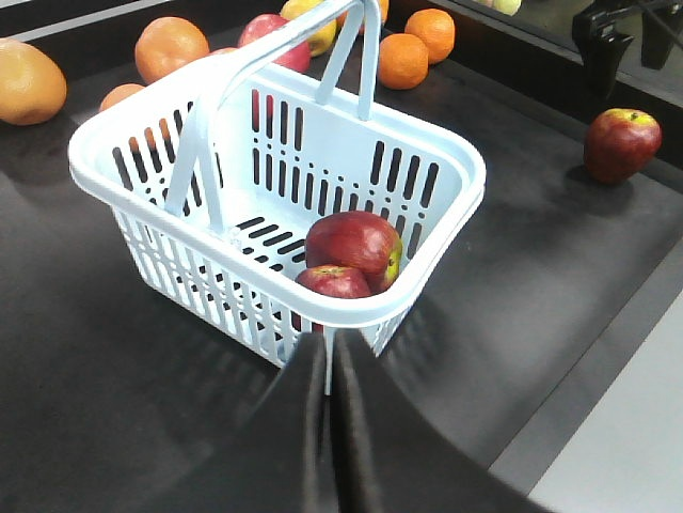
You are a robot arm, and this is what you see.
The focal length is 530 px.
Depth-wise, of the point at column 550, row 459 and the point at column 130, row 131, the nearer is the point at column 550, row 459.
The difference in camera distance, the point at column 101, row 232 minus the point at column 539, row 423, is 17.9 cm.
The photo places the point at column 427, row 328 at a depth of 46.1 cm.
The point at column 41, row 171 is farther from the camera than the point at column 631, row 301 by 17.2 cm.
